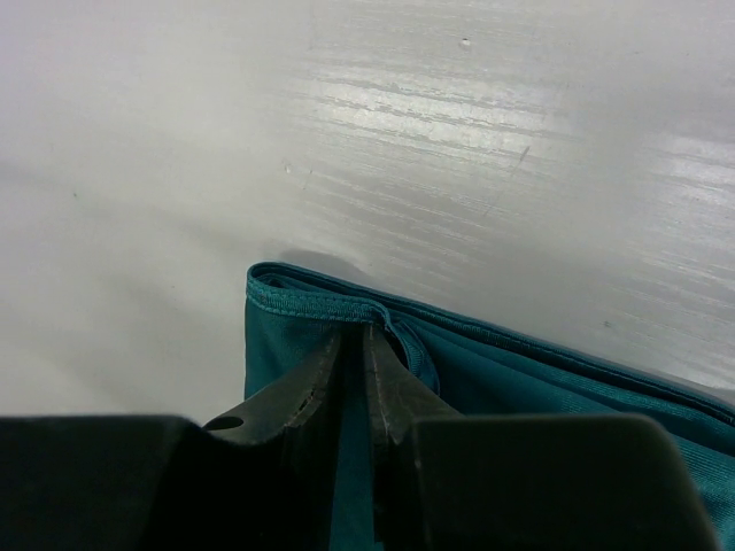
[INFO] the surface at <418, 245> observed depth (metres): 0.139
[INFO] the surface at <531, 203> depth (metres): 0.122
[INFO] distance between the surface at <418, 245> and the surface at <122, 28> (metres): 0.139
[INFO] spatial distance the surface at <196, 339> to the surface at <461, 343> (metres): 0.117
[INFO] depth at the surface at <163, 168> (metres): 0.177
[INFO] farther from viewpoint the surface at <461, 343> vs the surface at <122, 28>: surface at <122, 28>
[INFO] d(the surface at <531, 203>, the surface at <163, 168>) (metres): 0.138
